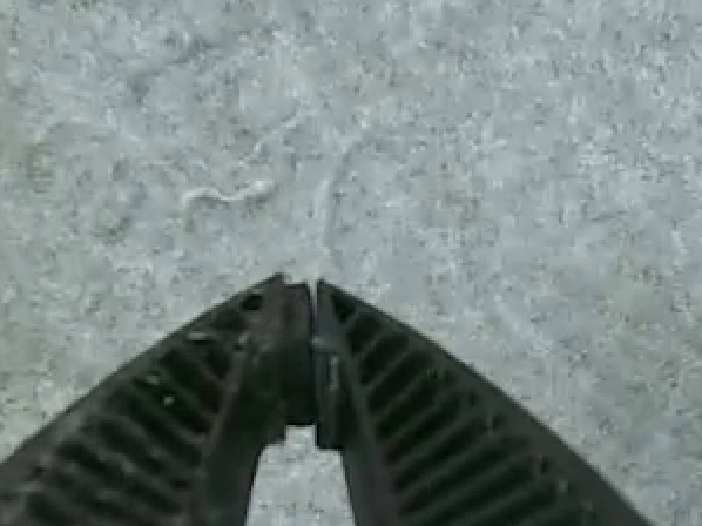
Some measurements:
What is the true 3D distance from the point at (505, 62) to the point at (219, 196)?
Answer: The point at (505, 62) and the point at (219, 196) sit about 7.3 centimeters from each other.
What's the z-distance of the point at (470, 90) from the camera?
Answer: Relative to the camera, the point at (470, 90) sits at a depth of 24.3 centimeters.
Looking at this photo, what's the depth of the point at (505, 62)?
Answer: The camera sees the point at (505, 62) at a depth of 24.3 centimeters.
